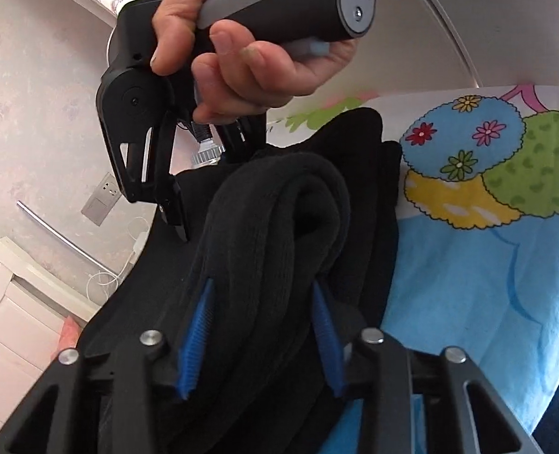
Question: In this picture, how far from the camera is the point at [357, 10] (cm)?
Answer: 7.7

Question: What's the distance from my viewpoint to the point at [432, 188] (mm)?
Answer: 160

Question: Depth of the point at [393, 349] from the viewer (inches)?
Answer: 2.8

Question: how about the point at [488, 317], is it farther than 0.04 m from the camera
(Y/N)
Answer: Y

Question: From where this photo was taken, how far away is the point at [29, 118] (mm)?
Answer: 652

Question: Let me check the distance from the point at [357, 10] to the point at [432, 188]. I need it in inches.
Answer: 4.7

